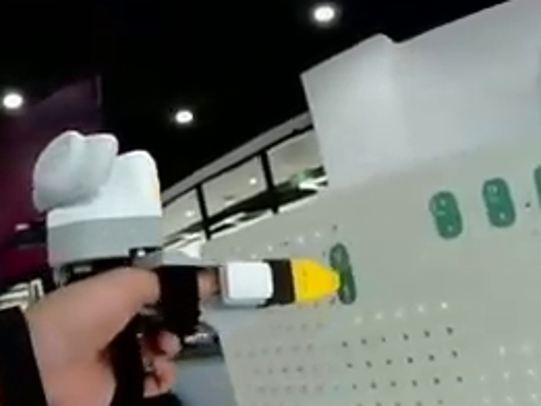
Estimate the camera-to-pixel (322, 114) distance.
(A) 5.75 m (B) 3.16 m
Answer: B
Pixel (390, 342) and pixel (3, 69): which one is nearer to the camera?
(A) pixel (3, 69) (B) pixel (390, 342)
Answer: B
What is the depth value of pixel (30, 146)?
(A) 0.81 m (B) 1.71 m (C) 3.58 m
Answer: A
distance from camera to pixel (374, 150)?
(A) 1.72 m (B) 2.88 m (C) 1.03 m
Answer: B
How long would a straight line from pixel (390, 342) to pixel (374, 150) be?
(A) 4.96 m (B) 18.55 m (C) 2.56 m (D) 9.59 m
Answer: C
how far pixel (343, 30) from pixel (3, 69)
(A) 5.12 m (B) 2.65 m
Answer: B
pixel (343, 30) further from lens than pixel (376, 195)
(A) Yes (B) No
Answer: A
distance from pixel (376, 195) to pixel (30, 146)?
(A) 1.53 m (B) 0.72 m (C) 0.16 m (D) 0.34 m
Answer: B
